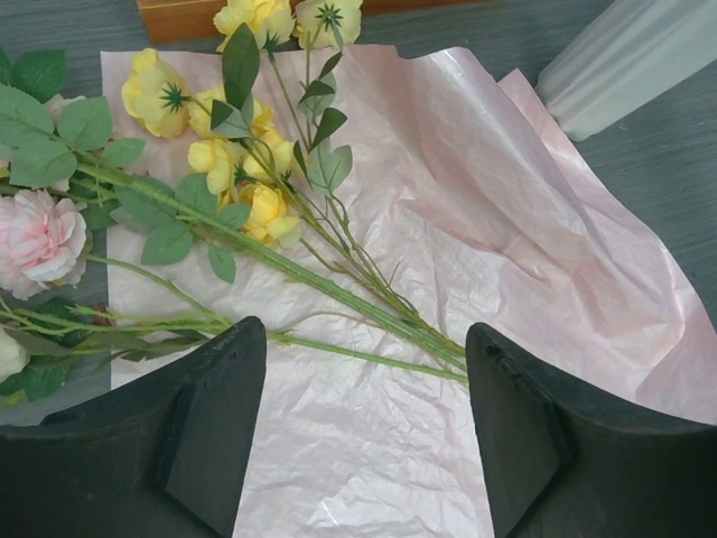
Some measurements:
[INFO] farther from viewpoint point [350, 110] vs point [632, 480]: point [350, 110]
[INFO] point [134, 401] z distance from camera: 8.3 centimetres
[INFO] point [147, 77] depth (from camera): 35.5 centimetres
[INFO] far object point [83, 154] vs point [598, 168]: point [598, 168]
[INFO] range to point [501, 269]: 42.2 centimetres
